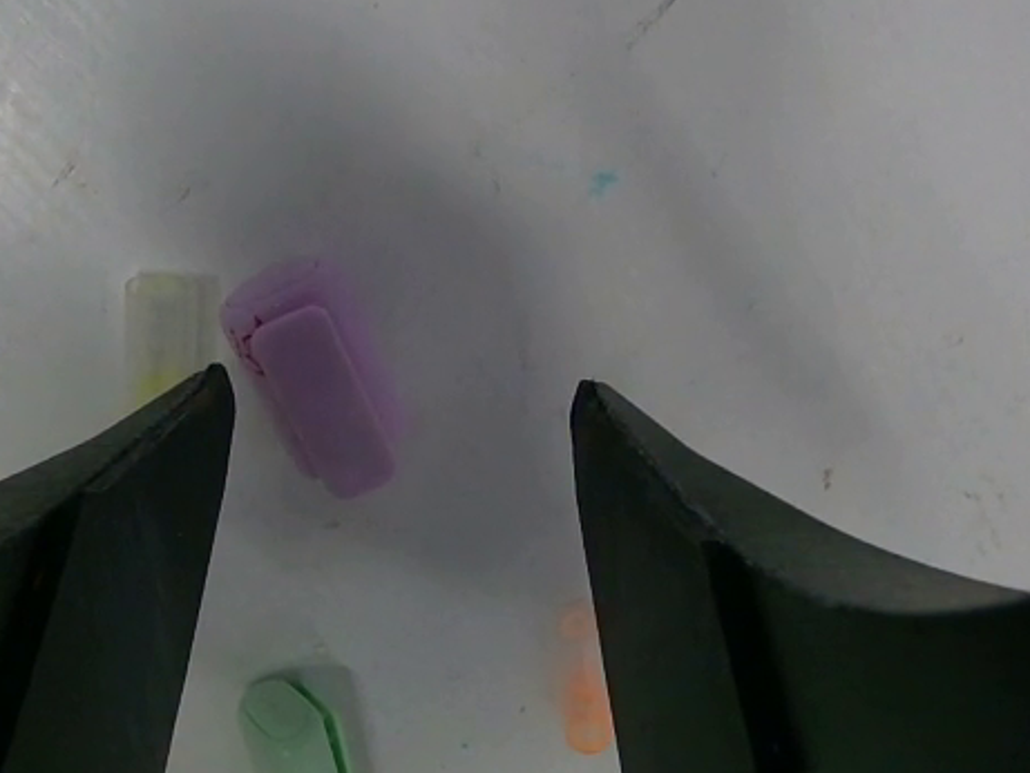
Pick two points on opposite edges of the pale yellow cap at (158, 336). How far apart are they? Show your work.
Actual span ~ 1.8 cm
Edge pixels: (123, 339), (221, 333)
Apparent span = sqrt((221 - 123)**2 + (339 - 333)**2) = 98 px
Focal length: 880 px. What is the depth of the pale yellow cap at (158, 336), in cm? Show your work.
Distance = focal length * actual span / apparent span = 880 * 1.8 / 98 = 16.2 cm
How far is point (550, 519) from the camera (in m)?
0.204
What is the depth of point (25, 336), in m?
0.161
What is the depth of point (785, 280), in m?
0.196
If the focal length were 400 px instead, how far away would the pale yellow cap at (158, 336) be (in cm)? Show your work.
Distance = focal length * actual span / apparent span = 400 * 1.8 / 98 = 7.3 cm
